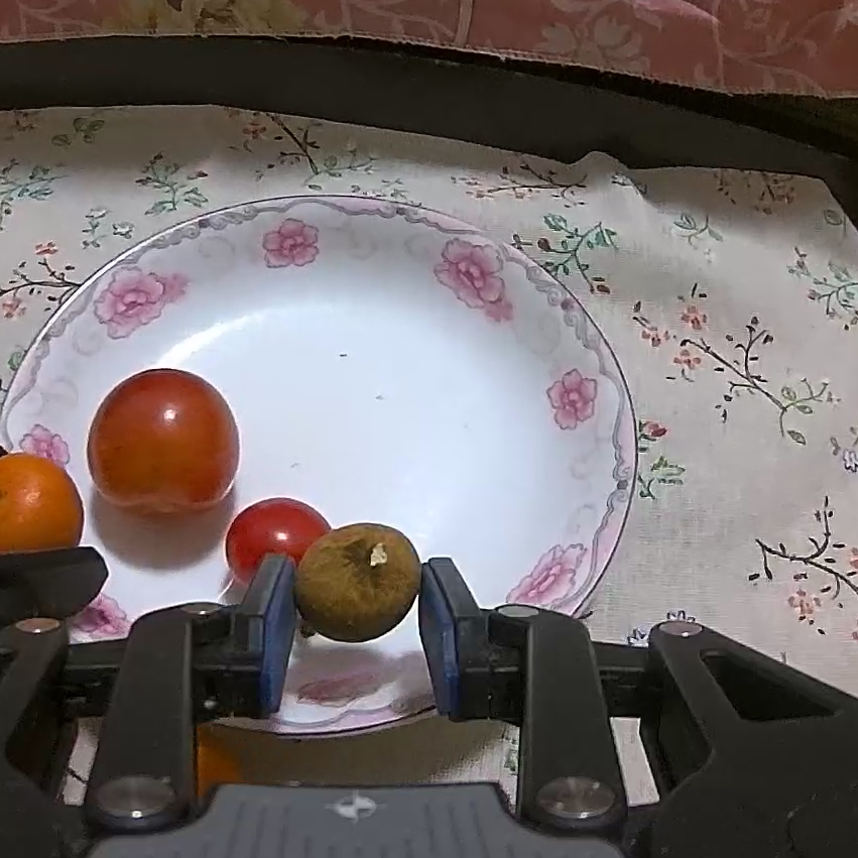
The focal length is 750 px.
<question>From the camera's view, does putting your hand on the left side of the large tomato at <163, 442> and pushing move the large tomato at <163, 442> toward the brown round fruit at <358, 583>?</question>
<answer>Yes</answer>
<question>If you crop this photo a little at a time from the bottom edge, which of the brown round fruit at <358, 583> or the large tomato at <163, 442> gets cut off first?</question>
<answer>The brown round fruit</answer>
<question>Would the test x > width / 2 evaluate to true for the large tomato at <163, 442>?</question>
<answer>No</answer>
